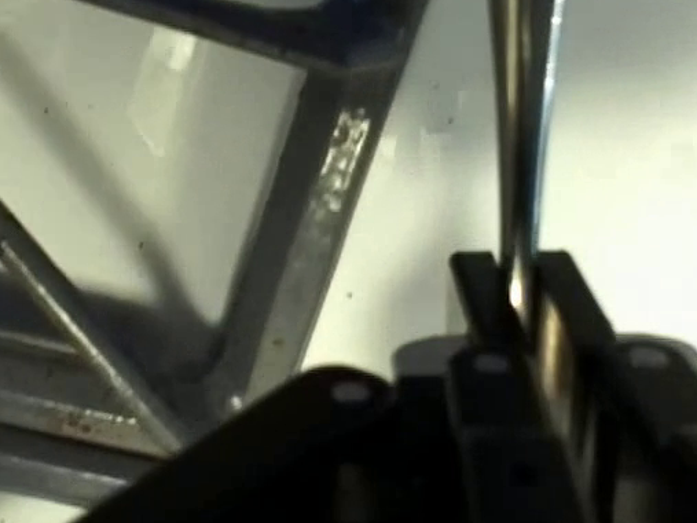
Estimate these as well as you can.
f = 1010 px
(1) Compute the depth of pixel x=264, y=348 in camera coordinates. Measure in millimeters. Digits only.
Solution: 235
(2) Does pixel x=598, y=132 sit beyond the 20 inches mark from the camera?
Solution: No
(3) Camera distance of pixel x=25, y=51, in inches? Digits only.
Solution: 9.1
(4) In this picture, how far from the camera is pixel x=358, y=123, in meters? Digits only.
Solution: 0.211
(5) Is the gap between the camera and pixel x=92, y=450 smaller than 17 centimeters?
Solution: No
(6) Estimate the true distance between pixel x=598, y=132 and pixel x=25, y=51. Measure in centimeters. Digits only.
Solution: 13.2
